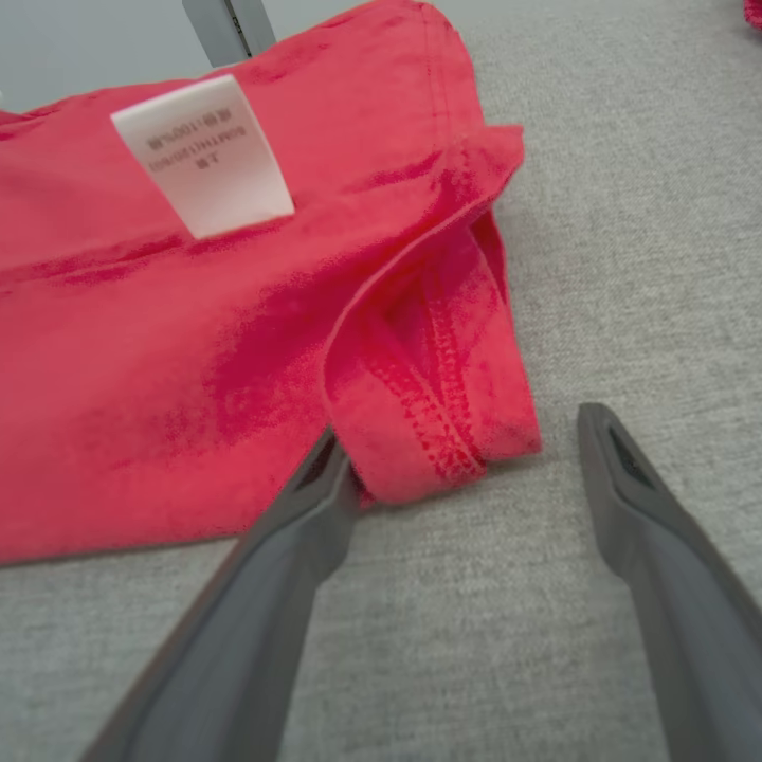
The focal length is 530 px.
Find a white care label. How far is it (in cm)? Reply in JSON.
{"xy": [192, 133], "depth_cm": 10.9}
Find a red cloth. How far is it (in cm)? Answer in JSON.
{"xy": [69, 374], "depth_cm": 11.8}
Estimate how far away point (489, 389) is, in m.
0.102
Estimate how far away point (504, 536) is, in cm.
9.7
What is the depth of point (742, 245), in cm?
13.1
